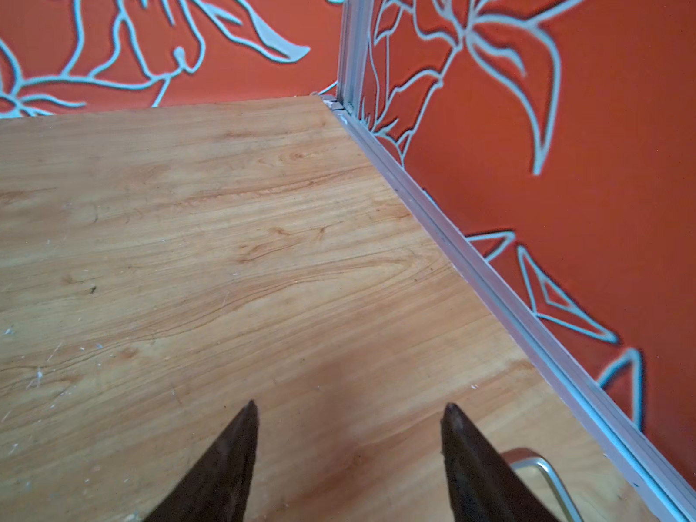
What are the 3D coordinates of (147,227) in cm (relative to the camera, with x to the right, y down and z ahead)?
(-17.9, -2.8, 26.1)

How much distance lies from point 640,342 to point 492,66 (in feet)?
0.860

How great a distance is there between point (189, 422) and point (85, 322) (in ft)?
0.344

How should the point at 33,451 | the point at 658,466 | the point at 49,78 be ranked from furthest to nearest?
the point at 49,78 > the point at 658,466 > the point at 33,451

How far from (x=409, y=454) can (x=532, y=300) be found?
21.9 centimetres

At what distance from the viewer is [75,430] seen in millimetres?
167

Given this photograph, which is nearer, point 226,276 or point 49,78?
point 226,276

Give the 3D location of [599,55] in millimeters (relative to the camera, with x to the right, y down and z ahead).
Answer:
(184, -140, 208)

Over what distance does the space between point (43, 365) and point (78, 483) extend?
0.248ft

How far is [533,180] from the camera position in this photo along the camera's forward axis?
27.6 centimetres

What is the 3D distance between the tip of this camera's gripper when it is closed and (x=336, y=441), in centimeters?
9.7

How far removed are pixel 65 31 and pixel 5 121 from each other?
11.9cm

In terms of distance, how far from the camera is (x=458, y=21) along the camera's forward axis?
0.989 ft

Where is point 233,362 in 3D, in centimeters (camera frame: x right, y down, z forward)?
(-7.7, 6.3, 19.9)

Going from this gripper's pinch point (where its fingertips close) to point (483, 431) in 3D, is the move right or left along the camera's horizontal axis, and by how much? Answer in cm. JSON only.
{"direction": "right", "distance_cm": 8.7}

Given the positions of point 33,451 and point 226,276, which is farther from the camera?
point 226,276

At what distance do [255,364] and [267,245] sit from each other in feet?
0.333

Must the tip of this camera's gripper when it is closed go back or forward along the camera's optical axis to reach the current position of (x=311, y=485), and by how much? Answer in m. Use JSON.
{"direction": "forward", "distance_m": 0.067}

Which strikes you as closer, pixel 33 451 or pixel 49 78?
pixel 33 451

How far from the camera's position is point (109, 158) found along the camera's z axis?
314mm

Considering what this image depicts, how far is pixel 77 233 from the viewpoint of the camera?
0.248 metres

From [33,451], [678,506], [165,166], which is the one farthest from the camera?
[165,166]

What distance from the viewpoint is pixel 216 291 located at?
230mm

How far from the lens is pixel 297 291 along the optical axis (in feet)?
0.780

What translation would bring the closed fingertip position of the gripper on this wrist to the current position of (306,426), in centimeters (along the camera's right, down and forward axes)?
(-2.5, 4.6, 8.5)

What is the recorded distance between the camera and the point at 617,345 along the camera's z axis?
9.81 inches

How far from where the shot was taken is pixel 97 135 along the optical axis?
0.335m
